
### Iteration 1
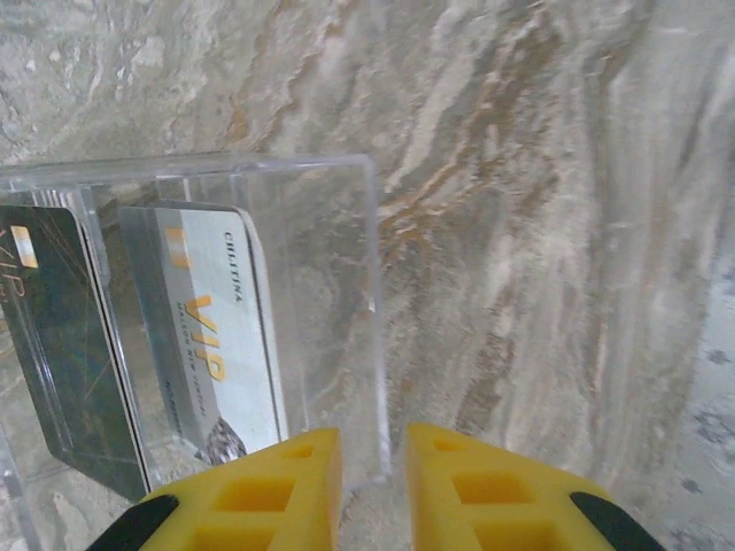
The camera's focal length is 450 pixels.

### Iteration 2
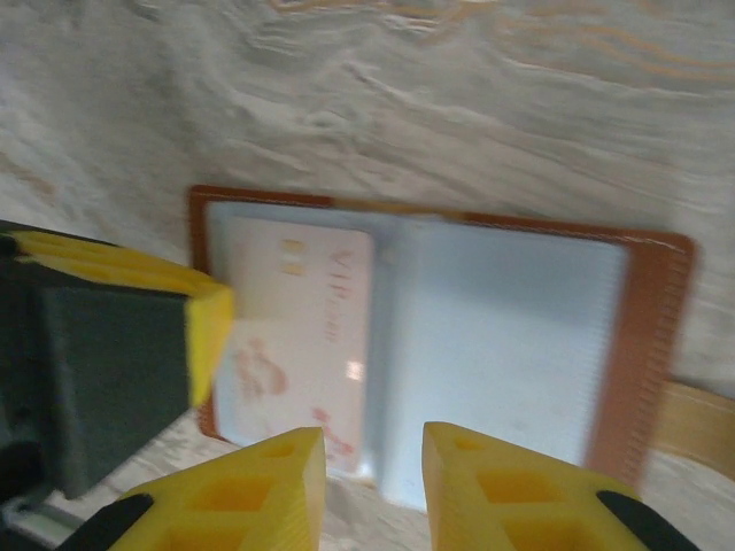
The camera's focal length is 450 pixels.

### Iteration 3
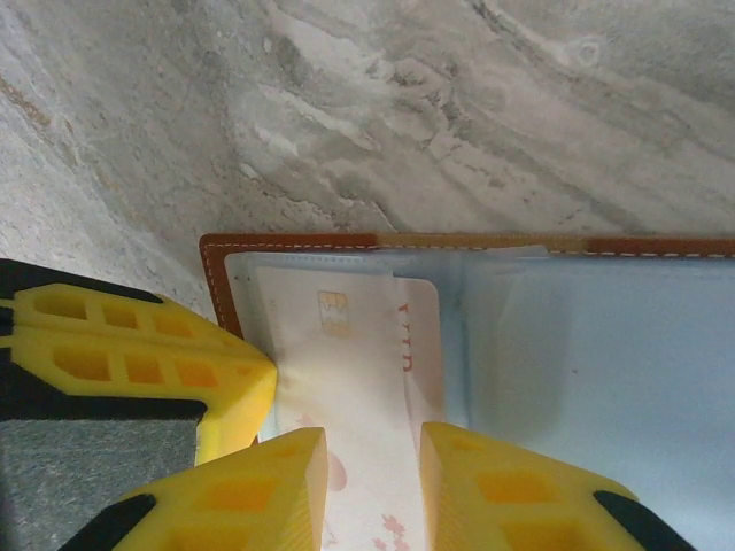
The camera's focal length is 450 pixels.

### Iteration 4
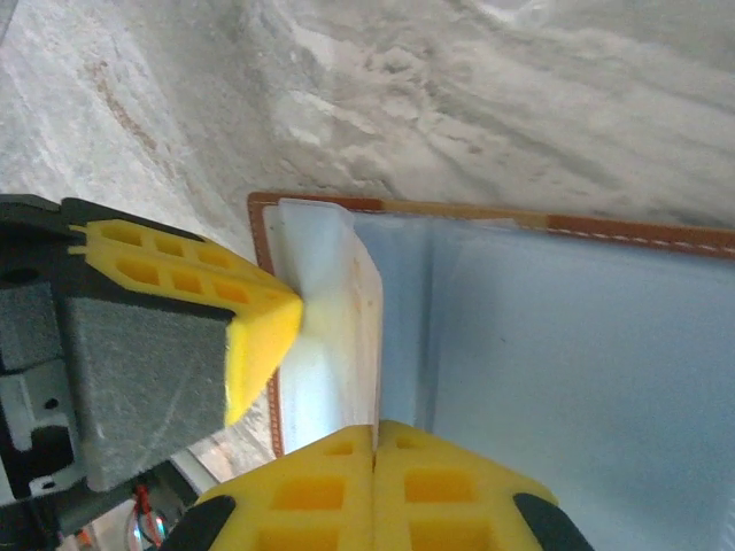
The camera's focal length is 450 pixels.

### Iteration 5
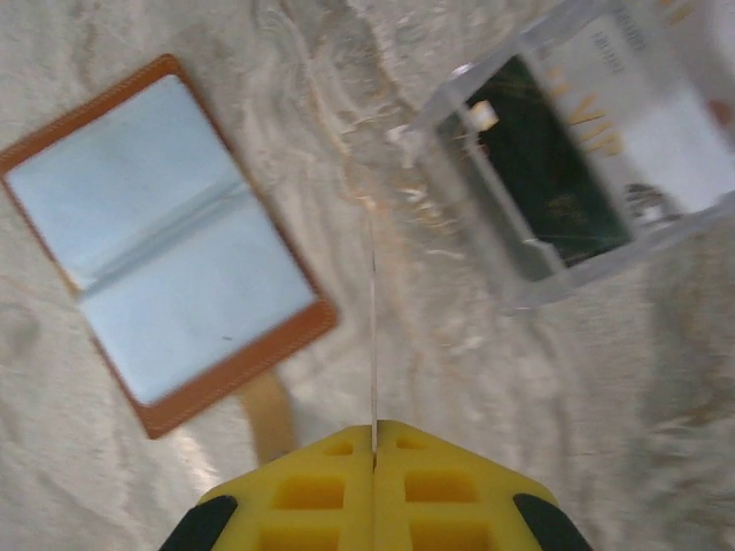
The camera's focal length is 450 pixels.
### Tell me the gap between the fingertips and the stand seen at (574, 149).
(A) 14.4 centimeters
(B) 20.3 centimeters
A

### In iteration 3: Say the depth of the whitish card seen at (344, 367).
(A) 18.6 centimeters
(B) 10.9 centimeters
B

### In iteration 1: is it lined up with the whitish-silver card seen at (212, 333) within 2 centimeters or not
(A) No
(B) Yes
A

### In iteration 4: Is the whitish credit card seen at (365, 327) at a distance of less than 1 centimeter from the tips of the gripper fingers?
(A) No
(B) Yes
A

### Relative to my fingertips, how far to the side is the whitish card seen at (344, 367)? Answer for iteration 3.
Left by 0.7 centimeters

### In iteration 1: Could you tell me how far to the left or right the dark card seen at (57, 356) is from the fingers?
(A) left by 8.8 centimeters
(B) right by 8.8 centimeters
A

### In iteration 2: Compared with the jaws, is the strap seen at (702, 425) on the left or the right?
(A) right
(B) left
A

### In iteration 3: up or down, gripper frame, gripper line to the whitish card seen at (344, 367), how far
Up by 0.5 centimeters

